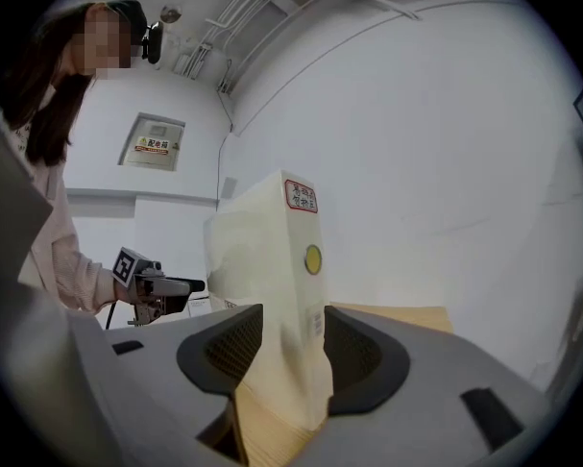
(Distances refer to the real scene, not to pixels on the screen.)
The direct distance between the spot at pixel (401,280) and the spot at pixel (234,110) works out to 184.9 centimetres.
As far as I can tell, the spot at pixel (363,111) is 45.5 centimetres from the camera.
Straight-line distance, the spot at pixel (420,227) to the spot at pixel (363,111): 50.5 centimetres.
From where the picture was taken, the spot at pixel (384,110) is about 39.8 centimetres away.
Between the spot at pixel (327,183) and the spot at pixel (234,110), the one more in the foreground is the spot at pixel (327,183).
